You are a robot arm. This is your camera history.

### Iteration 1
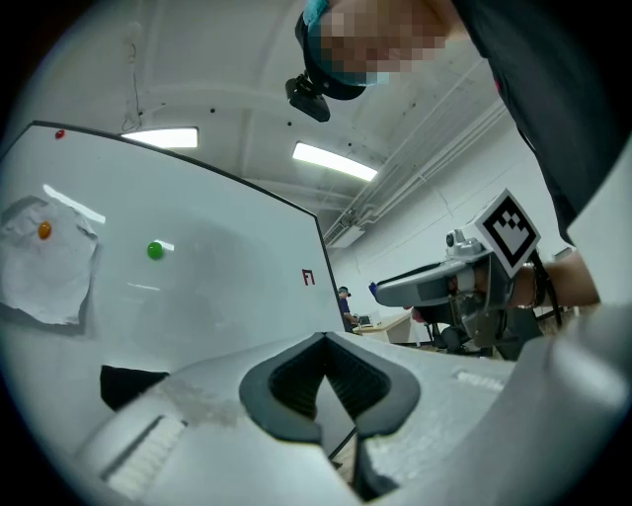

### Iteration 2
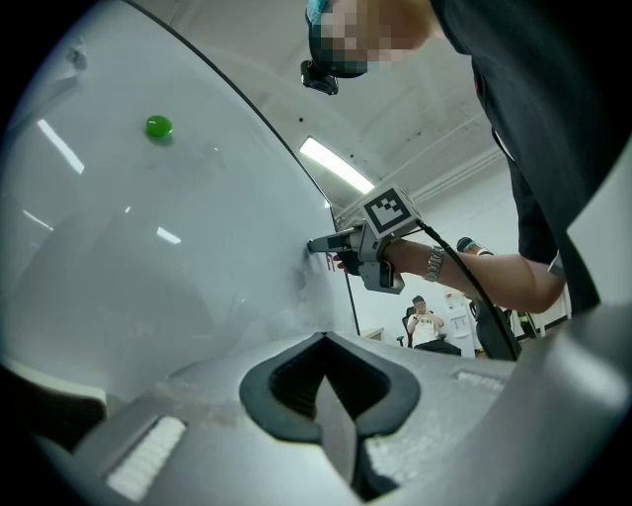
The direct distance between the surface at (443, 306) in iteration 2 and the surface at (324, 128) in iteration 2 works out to 3.42 m.
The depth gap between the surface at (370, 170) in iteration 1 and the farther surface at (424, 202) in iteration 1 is 0.73 m.
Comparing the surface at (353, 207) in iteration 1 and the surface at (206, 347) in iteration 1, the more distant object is the surface at (353, 207) in iteration 1.
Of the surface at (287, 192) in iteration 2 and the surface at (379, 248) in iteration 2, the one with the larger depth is the surface at (287, 192) in iteration 2.
